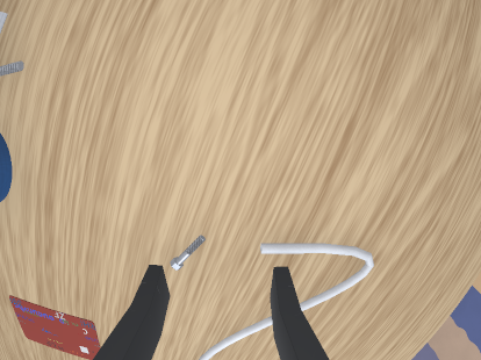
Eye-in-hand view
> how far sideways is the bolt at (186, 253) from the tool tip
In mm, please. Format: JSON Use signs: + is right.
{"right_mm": -18}
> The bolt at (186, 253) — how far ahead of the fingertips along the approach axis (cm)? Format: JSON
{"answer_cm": 1.6}
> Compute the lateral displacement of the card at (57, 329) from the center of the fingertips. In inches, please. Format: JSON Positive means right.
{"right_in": -5.4}
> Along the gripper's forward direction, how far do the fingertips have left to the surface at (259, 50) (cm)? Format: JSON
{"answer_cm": 4.0}
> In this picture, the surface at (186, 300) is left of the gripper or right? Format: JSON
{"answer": "left"}
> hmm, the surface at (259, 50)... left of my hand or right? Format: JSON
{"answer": "right"}
